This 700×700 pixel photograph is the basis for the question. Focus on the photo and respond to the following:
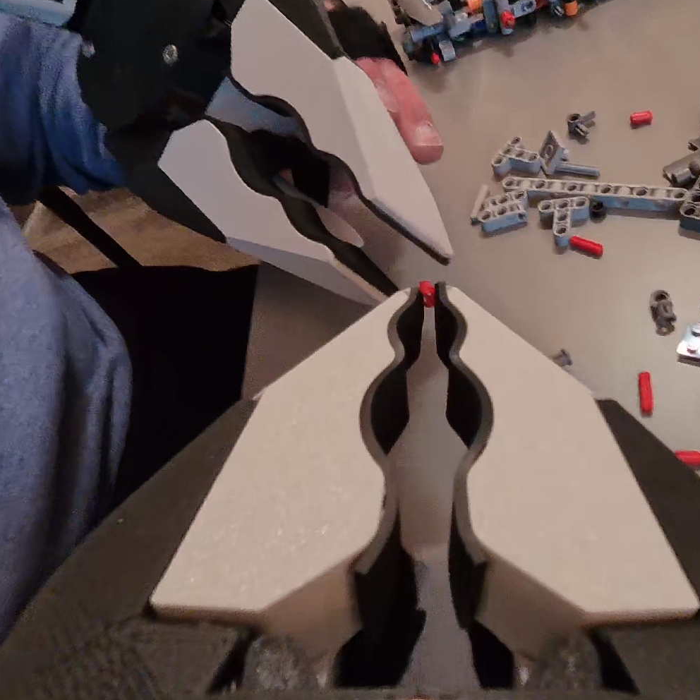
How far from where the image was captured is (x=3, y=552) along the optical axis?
281mm

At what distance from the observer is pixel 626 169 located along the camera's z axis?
0.853ft

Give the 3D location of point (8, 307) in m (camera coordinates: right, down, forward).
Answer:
(-0.172, -0.023, 0.323)

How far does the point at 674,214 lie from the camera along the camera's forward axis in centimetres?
23.5

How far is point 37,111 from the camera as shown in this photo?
1.239 feet

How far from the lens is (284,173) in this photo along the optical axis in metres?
0.210

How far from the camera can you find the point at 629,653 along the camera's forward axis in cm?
5.6

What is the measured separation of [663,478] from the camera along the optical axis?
75mm

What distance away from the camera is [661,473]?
0.249ft

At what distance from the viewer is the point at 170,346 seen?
424 mm
